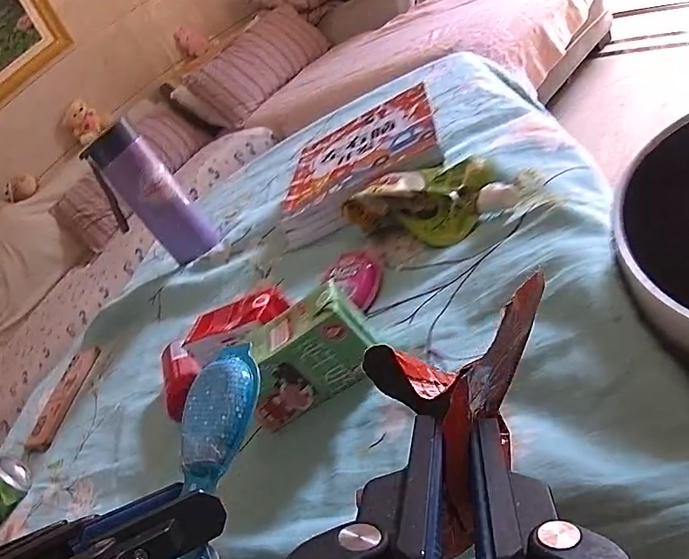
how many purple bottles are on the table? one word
One
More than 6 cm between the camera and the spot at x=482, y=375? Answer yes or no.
yes
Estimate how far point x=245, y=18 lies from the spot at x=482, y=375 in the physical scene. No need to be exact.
300 cm
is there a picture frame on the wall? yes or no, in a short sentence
Yes, part of a framed picture is on the wall.
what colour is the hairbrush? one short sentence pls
The hairbrush is blue.
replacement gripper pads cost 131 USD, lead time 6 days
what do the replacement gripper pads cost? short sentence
The replacement gripper pads cost 131 USD.
